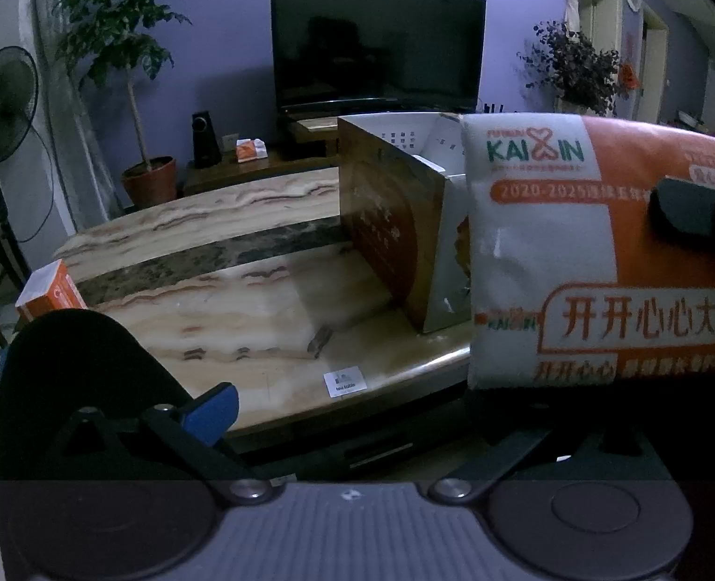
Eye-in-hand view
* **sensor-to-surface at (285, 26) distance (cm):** 111
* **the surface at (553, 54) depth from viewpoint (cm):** 161
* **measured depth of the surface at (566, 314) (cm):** 9
